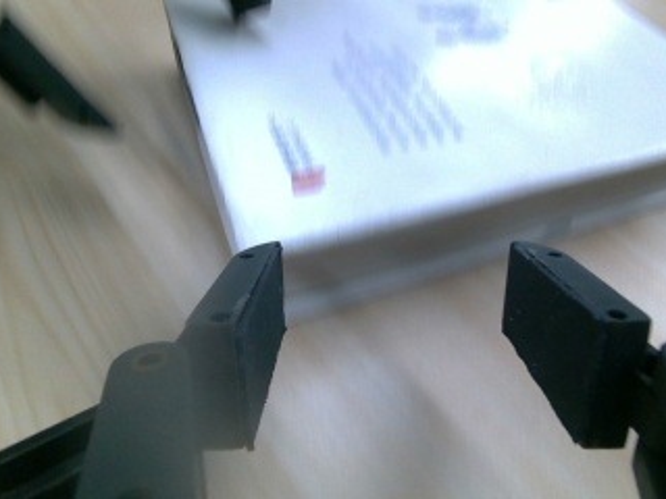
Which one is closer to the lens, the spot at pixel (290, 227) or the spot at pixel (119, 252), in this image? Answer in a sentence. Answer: Comparing the spot at pixel (290, 227) with the spot at pixel (119, 252), the nearer to the camera is the spot at pixel (290, 227).
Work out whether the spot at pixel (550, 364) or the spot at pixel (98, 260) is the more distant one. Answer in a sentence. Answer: Seen from the camera, of the spot at pixel (550, 364) and the spot at pixel (98, 260) the further one is the spot at pixel (98, 260).
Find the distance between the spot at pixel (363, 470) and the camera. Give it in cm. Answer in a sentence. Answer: By my estimate, the spot at pixel (363, 470) is 12.3 cm from the camera.
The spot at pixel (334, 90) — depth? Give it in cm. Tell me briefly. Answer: The spot at pixel (334, 90) sits 15.7 cm from the camera.
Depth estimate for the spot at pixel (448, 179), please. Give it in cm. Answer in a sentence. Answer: The depth at the spot at pixel (448, 179) is 13.6 cm.
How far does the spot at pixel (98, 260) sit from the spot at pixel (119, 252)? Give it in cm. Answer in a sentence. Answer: A straight line from the spot at pixel (119, 252) to the spot at pixel (98, 260) would be 0.7 cm long.
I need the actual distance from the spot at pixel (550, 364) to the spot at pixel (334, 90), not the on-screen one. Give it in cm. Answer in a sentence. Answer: The spot at pixel (550, 364) and the spot at pixel (334, 90) sit about 11.5 cm from each other.
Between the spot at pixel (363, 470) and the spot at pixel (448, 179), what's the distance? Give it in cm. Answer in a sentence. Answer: The segment joining the spot at pixel (363, 470) and the spot at pixel (448, 179) has a length of 8.7 cm.
